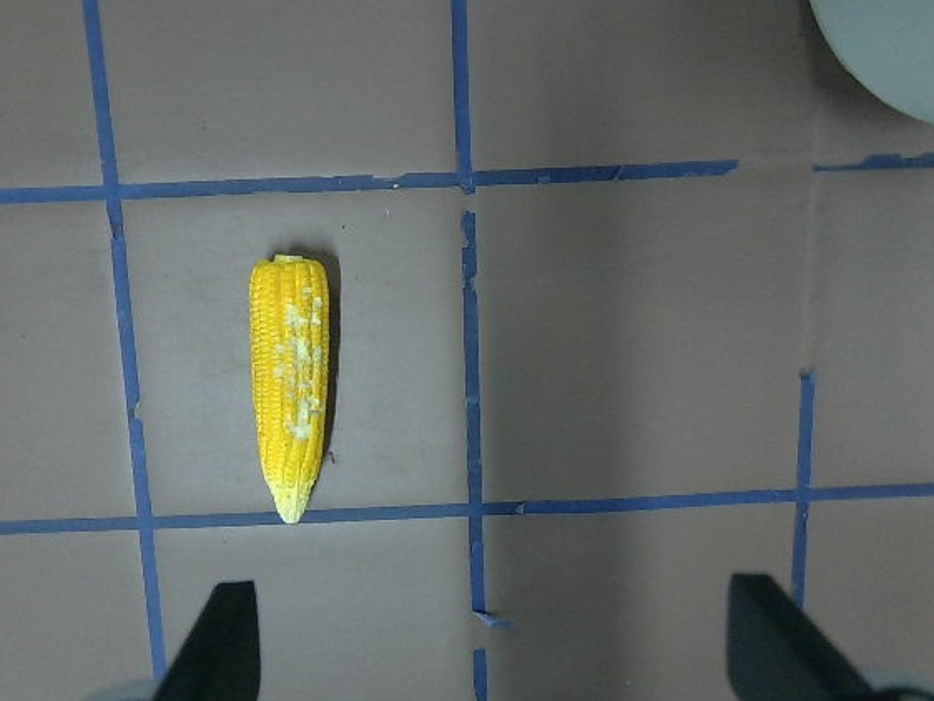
Q1. What direction, left or right, puts the gripper in line with the corn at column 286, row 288?
A1. Left

Q2. would 60 centimeters of forward travel leave the gripper short of the corn
Answer yes or no.
A2. No

